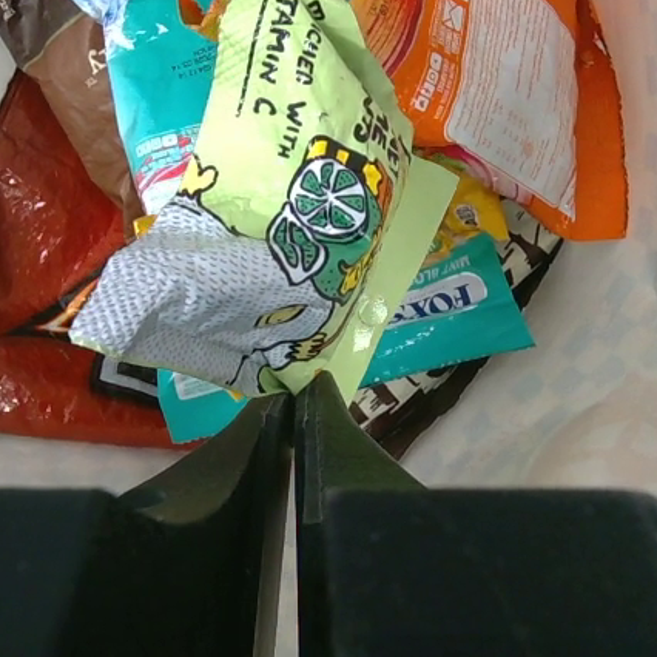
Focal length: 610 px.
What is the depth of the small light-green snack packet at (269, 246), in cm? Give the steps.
Real span ≈ 7.1 cm
Endpoints: (205, 380), (366, 48)
Span in the image = √((366 − 205)² + (380 − 48)²) = 369 px
Depth = focal length × real span / span in the image = 610 × 7.1 / 369 = 11.7 cm
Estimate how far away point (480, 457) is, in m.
0.21
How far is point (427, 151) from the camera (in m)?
0.18
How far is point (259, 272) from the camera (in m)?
0.11
